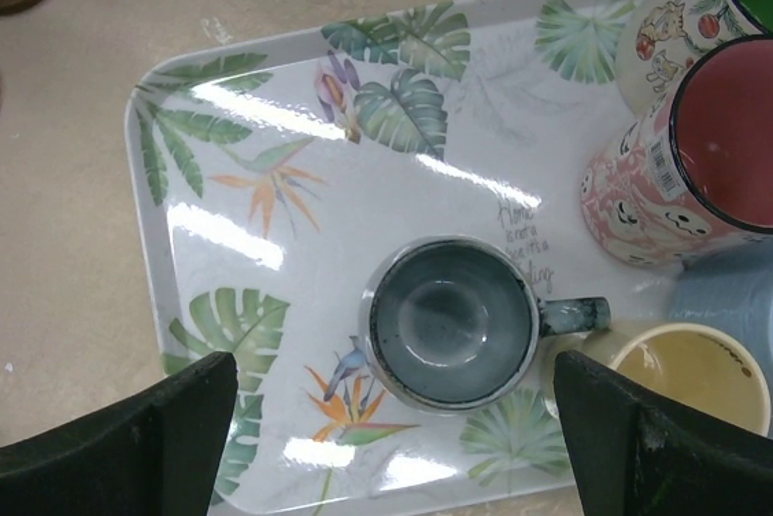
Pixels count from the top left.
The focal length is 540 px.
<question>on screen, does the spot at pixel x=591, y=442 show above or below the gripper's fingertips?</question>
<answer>below</answer>
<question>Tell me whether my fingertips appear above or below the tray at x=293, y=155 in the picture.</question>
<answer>below</answer>
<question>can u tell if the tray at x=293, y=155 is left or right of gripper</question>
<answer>left</answer>
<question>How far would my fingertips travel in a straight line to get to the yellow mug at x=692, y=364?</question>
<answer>0.206 metres</answer>
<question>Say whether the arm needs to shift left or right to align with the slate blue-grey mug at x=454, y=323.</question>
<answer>right</answer>
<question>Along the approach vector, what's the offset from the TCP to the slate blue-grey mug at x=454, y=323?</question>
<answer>0.117 metres</answer>
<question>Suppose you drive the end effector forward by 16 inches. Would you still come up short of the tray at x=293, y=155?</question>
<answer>no</answer>
